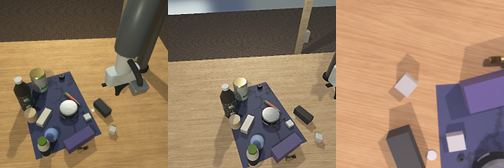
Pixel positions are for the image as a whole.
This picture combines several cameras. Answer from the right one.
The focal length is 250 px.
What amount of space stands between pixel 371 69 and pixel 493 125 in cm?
21.7

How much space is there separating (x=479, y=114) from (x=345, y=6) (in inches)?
10.66

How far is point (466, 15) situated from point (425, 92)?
0.133 metres

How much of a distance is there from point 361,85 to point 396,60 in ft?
0.234

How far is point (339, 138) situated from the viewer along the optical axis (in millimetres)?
414

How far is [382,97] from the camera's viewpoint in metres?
0.399

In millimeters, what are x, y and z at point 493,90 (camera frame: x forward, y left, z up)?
(349, -102, -9)

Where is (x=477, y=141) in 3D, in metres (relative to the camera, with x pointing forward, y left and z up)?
(0.411, -0.095, -0.095)

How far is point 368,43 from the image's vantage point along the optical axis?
1.255ft

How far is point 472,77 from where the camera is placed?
1.272 ft

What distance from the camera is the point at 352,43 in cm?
38.3

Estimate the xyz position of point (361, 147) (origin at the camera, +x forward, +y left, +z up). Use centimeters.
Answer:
(41.7, 10.1, -10.9)

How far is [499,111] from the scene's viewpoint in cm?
40.1

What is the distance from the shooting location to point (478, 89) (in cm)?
34.9

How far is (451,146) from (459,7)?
0.216 meters

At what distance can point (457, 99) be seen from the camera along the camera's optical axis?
39.8cm

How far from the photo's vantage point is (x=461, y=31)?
0.377 meters
